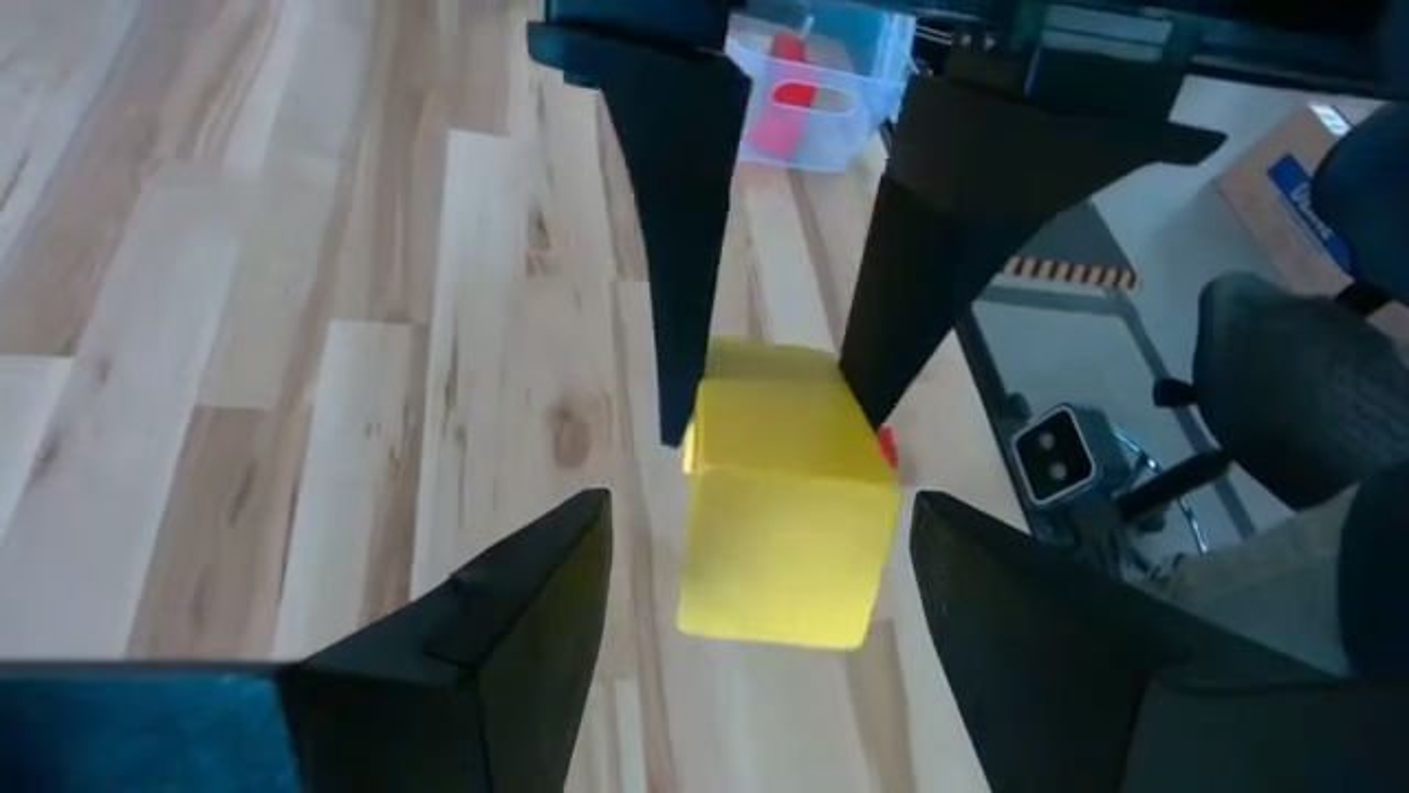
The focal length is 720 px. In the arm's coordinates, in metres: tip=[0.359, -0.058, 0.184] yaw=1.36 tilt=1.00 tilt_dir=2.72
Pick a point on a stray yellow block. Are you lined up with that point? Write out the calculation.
Stray yellow block: pixel (795, 492)
Where the gripper would land if lowered vertically: (774, 529)
Offset right in the image ≈ 0.002 m
Offset up in the image ≈ 0.005 m
Image right, in the arm's axes = (cos(yaw), sin(yaw)) = (cos(1.36), sin(1.36)) = (0.209, 0.978)
Image up, in the arm's axes = (-sin(yaw), cos(yaw)) = (-0.978, 0.209)
Move = offset right × image right + offset up × image up = 0.002 × (0.209, 0.978) + 0.005 × (-0.978, 0.209) = (-0.004, 0.003) m
New position = tip + move = (0.359, -0.058) + (-0.004, 0.003) = (0.355, -0.055) m
Distance to move = √((-0.004)² + 0.003²) = 0.005 m
Lined up (within 0.02 m)? 0.005 < 0.02, so yes
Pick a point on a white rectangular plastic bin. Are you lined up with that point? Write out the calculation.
White rectangular plastic bin: pixel (824, 100)
Where the gripper would land if lowered vertically: (774, 529)
Offset right in the image ≈ 0.109 m
Offset up in the image ≈ 0.370 m
Image right, in the arm's axes = (cos(yaw), sin(yaw)) = (cos(1.36), sin(1.36)) = (0.209, 0.978)
Image up, in the arm's axes = (-sin(yaw), cos(yaw)) = (-0.978, 0.209)
Move = offset right × image right + offset up × image up = 0.109 × (0.209, 0.978) + 0.370 × (-0.978, 0.209) = (-0.339, 0.184) m
New position = tip + move = (0.359, -0.058) + (-0.339, 0.184) = (0.020, 0.126) m
Distance to move = √((-0.339)² + 0.184²) = 0.386 m
Lined up (within 0.02 m)? 0.386 ≥ 0.02, so no
